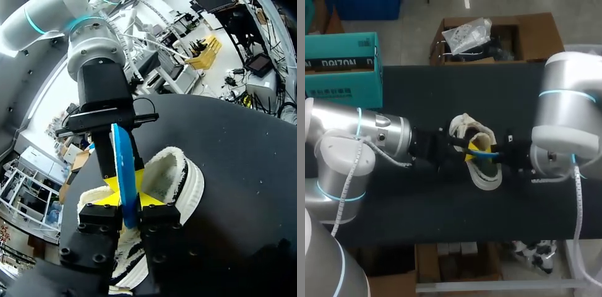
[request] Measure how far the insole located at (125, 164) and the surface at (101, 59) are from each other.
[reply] roughly 172 mm
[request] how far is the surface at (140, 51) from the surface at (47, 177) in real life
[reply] roughly 4017 mm
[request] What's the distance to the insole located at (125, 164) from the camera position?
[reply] roughly 92 mm
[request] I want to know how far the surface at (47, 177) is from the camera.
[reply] roughly 3005 mm
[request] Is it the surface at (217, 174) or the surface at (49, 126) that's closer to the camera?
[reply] the surface at (217, 174)
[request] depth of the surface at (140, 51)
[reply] roughly 1564 mm
